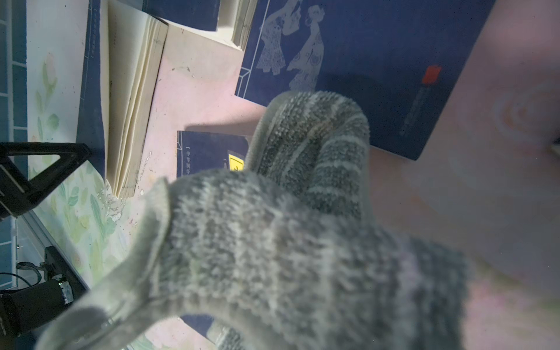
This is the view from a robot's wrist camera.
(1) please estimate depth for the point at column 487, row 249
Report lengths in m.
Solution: around 0.104 meters
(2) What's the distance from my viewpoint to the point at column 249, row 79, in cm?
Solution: around 15.2 centimeters
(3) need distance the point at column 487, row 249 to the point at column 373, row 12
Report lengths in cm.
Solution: around 13.4 centimeters
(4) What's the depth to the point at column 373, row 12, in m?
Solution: around 0.108 meters
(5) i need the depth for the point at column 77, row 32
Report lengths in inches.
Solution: around 10.8 inches
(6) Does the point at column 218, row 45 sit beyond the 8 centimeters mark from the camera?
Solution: yep
